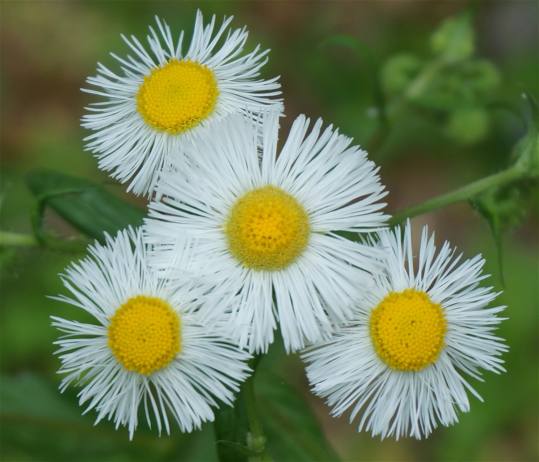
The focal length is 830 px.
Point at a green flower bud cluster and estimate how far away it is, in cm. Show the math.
Location: (446, 82)
Endpoints: (408, 54), (488, 132)
Apparent size = √((488 − 408)² + (132 − 54)²) = 112 px
Physical size ≈ 1.4 cm
Depth = focal length × physical size / apparent size = 830 × 1.4 / 112 = 10.4 cm
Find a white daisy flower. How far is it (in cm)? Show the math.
Location: (274, 225)
Endpoints: (203, 139), (350, 314)
Apparent size = √((350 − 203)² + (314 − 139)²) = 229 px
Physical size ≈ 2.0 cm
Depth = focal length × physical size / apparent size = 830 × 2.0 / 229 = 7.2 cm
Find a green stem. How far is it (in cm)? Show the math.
Location: (459, 194)
Endpoints: (389, 222), (523, 170)
Apparent size = √((523 − 389)² + (222 − 170)²) = 144 px
Physical size ≈ 1.4 cm
Depth = focal length × physical size / apparent size = 830 × 1.4 / 144 = 8.1 cm
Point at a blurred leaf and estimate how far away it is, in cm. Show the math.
Location: (81, 204)
Endpoints: (28, 187), (141, 223)
Apparent size = √((141 − 28)² + (223 − 187)²) = 119 px
Physical size ≈ 1.2 cm
Depth = focal length × physical size / apparent size = 830 × 1.2 / 119 = 8.4 cm
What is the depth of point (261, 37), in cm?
13.4
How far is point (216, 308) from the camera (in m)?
0.071
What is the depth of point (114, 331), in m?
0.074
